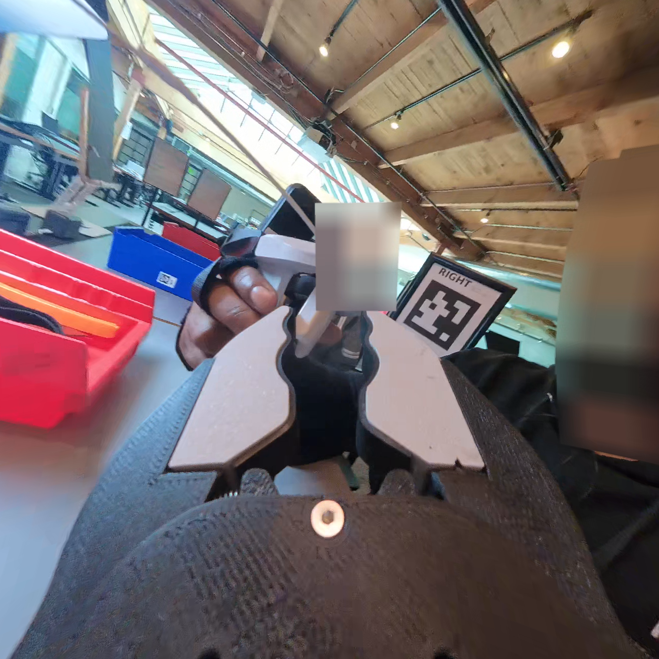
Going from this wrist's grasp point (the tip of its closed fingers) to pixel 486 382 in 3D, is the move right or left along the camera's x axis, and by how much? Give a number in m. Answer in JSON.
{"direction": "right", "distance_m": 0.220}

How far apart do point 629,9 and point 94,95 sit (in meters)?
3.175

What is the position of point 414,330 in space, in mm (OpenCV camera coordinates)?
(249, 2, 811)

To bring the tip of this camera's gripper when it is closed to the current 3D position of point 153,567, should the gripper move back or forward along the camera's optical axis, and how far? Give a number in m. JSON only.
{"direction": "back", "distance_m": 0.100}

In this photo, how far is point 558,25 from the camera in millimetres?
2092

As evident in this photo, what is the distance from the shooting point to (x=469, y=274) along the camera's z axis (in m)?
0.752

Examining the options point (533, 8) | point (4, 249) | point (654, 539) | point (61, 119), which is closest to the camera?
point (654, 539)

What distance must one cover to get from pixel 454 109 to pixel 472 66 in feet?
2.093

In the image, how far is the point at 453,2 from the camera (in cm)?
190.3

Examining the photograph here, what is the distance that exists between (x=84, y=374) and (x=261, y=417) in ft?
0.862

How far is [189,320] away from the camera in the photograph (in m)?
0.206

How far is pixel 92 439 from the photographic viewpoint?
0.273m

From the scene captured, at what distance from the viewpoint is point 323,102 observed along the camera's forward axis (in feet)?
13.637

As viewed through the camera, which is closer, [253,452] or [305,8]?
[253,452]

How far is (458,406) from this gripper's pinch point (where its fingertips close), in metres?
0.082

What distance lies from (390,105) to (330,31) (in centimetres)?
110.1

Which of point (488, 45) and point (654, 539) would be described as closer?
point (654, 539)

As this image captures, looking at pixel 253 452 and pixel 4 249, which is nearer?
pixel 253 452

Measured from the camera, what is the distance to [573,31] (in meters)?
2.018

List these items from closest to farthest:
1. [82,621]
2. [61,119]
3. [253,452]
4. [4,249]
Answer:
[82,621], [253,452], [4,249], [61,119]

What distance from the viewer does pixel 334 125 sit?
451.5cm

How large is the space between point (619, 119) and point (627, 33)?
0.744 m

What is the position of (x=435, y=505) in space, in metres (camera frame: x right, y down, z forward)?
(0.020, 0.033, 0.052)

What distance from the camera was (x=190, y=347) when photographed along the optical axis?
0.198 metres

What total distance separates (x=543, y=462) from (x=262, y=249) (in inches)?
14.07

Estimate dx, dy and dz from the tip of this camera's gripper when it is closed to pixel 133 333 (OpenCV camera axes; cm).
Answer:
(-27.4, 1.5, 24.1)

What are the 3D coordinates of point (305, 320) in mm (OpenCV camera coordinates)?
(-16, -6, 186)
